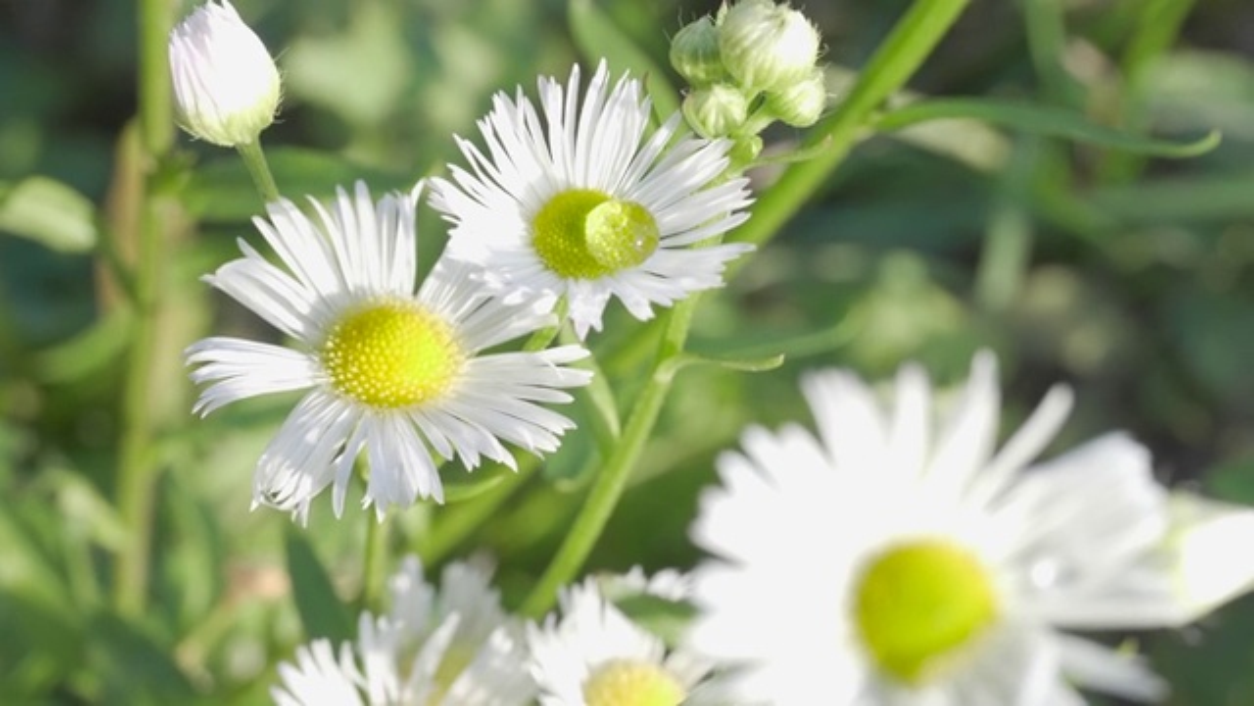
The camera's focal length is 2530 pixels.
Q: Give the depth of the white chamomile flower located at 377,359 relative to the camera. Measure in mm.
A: Approx. 127 millimetres.
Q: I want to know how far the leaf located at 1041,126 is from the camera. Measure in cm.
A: Approx. 14.1 centimetres.
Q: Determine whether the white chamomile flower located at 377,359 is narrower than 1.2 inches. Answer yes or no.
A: Yes.
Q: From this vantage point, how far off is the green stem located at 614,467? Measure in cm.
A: Approx. 12.9 centimetres.
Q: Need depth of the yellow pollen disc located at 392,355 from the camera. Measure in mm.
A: Approx. 127 millimetres.
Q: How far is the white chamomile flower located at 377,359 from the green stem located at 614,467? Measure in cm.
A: Approx. 1.3 centimetres.
